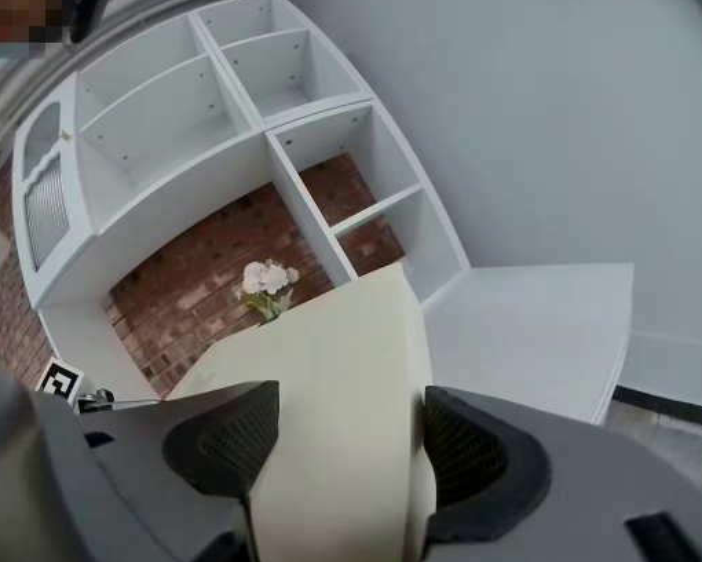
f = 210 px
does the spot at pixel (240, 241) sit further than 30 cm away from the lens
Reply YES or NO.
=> YES.
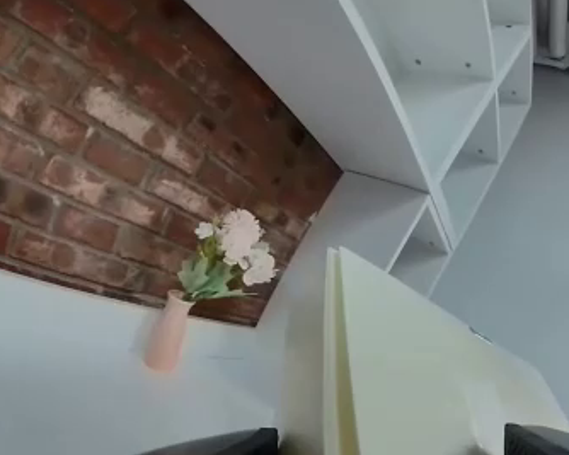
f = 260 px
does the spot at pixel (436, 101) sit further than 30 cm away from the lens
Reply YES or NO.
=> YES.
